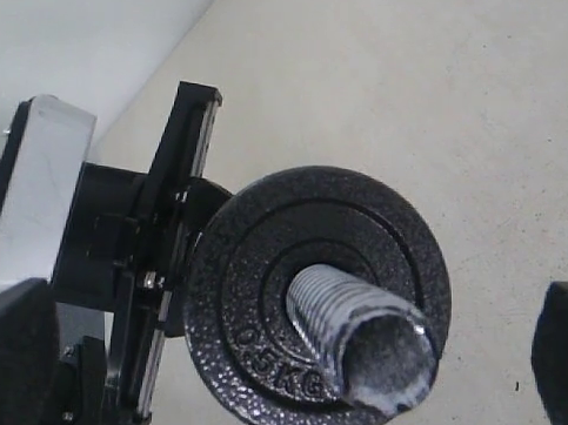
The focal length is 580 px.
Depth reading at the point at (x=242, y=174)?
22.5 in
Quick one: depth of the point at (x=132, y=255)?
9.3 in
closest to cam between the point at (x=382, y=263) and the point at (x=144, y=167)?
The point at (x=382, y=263)
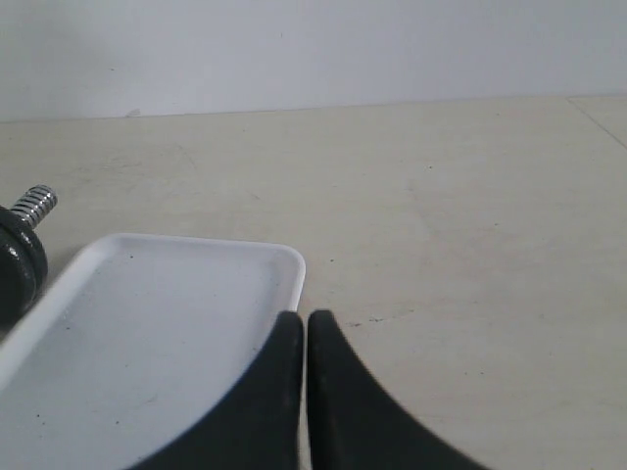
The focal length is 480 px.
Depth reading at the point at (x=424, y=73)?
25.1 in
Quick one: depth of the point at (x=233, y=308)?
14.2 in
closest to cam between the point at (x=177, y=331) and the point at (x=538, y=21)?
The point at (x=177, y=331)
